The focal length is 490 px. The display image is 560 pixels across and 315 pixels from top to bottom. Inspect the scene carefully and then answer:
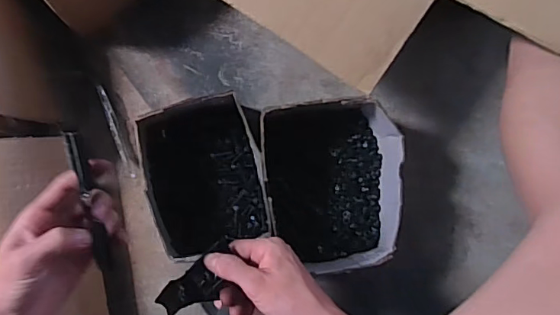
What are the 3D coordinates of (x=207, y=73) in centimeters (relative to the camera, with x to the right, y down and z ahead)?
(-10.6, -12.0, 69.1)

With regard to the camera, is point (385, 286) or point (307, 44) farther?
point (385, 286)

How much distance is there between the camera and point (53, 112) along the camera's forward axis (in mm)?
645

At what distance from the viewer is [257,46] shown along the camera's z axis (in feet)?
2.308

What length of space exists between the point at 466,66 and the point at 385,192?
212mm

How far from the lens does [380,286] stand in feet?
2.224

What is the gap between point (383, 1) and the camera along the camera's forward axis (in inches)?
22.29

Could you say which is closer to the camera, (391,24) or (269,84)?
(391,24)

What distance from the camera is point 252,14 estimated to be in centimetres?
55.7

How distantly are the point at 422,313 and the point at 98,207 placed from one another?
1.543 ft

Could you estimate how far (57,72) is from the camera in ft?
2.131

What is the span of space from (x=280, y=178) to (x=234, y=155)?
0.070 meters

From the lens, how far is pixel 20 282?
35.3cm

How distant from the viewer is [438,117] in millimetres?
724

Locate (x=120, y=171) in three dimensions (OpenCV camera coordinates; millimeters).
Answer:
(-230, 20, 665)

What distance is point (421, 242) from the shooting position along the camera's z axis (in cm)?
70.1

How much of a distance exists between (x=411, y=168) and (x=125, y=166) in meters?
0.400

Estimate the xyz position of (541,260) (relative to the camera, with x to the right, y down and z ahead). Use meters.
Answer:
(0.230, 0.094, 0.475)

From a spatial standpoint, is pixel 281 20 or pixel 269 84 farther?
pixel 269 84

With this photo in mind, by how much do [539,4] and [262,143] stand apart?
326mm

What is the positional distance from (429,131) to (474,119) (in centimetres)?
5.9
